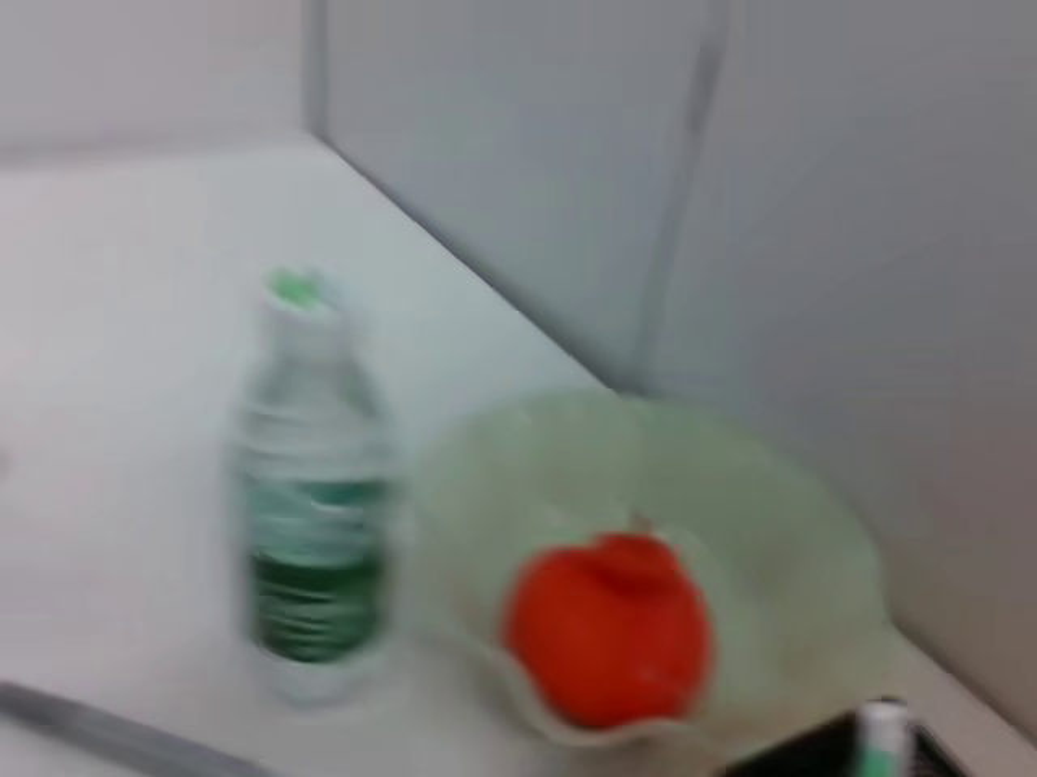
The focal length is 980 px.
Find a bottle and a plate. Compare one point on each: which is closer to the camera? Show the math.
Bottle: at (316, 518), depth ≈ 35.0 cm
Plate: at (809, 536), depth ≈ 47.7 cm
Compare the depths: 35.0 < 47.7
Closer to the camera: bottle
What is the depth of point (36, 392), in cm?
54.0
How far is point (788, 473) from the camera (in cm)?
49.5
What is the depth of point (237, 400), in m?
0.561
